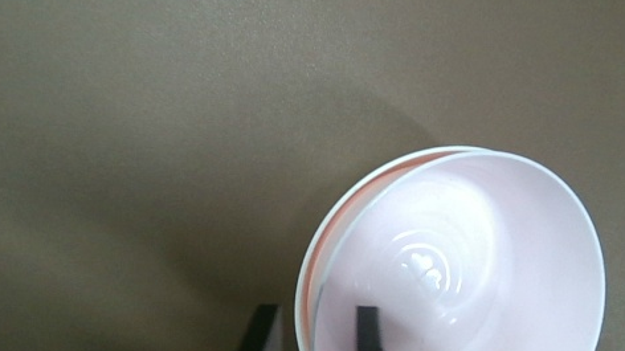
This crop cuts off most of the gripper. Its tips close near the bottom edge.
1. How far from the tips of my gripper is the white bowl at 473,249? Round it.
8cm
